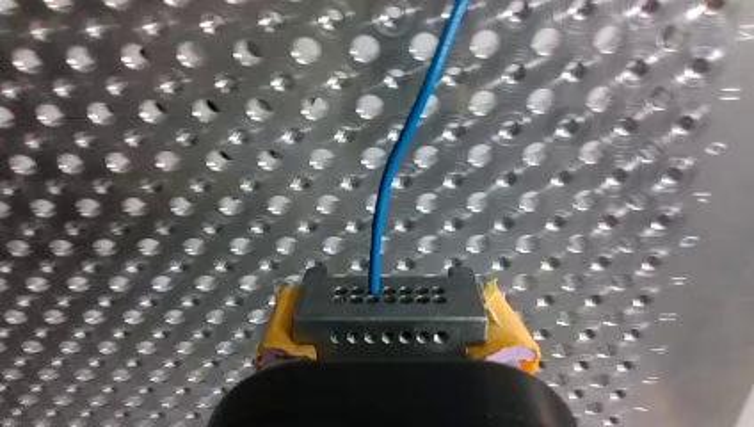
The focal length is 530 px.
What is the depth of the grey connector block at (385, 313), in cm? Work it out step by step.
Physical size ≈ 4.0 cm
Endpoints: (296, 313), (484, 313)
Size in the image = 484 − 296 = 188 px
Distance = focal length × physical size ÷ size in the image = 530 × 4.0 ÷ 188 = 11.3 cm
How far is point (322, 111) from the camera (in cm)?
19.3
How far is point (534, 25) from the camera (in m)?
0.17
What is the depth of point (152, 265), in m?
0.24
